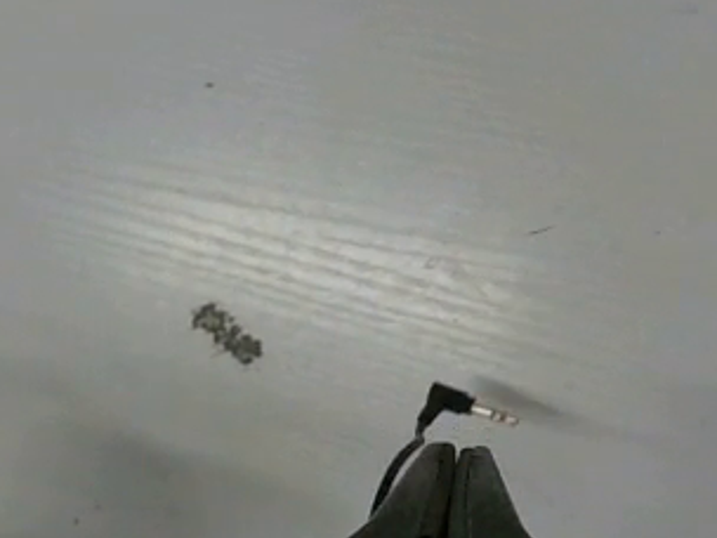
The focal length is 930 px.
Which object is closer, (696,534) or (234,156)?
(696,534)

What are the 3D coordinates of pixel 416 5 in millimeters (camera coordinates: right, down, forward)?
(20, -88, 320)

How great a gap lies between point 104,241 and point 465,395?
144 millimetres

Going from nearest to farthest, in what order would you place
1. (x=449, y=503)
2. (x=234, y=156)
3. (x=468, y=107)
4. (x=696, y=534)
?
(x=449, y=503) → (x=696, y=534) → (x=468, y=107) → (x=234, y=156)

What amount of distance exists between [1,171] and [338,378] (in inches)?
5.95

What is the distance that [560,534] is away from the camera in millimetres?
298

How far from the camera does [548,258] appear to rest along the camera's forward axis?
303 millimetres

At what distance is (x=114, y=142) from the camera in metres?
0.35

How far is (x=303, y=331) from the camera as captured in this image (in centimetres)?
32.9

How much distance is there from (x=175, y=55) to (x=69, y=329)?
10.7 cm

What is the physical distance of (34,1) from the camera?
366 millimetres

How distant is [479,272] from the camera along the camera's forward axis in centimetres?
31.0

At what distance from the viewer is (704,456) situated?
28.4cm

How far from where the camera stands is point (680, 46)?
292mm

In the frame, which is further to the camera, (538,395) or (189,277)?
(189,277)

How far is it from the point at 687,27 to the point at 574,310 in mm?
98

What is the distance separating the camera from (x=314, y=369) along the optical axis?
32.7 centimetres

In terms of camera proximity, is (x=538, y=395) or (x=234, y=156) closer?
(x=538, y=395)

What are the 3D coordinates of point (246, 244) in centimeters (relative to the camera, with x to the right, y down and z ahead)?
(-3.8, -0.8, 33.7)

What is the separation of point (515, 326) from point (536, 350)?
0.035 ft

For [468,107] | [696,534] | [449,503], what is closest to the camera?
[449,503]

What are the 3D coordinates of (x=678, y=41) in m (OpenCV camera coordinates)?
(0.102, -0.073, 0.292)

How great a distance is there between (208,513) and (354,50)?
0.561 feet
